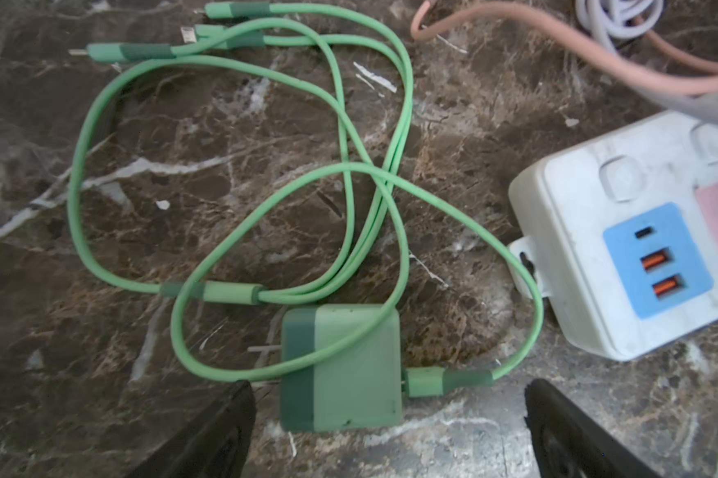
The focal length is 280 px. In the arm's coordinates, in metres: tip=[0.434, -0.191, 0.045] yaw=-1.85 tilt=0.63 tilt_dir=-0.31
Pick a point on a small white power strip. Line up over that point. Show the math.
Small white power strip: at (651, 213)
Where the gripper would land: (386, 390)
Gap right in the picture ~ 0.102 m
Gap up in the picture ~ 0.061 m
Picture right, in the arm's axes = (cos(yaw), sin(yaw)) = (cos(-1.85), sin(-1.85)) = (-0.276, -0.961)
Picture up, in the arm's axes = (-sin(yaw), cos(yaw)) = (0.961, -0.276)
Move = gap right * picture right + gap up * picture up = 0.102 * (-0.276, -0.961) + 0.061 * (0.961, -0.276) = (0.030, -0.115) m
Goal = tip + move = (0.434, -0.191) + (0.030, -0.115) = (0.464, -0.306) m
Length of the move = sqrt(0.030**2 + (-0.115)**2) = 0.119 m
Lined up before moving (within 0.02 m)? 0.119 >= 0.02, so no
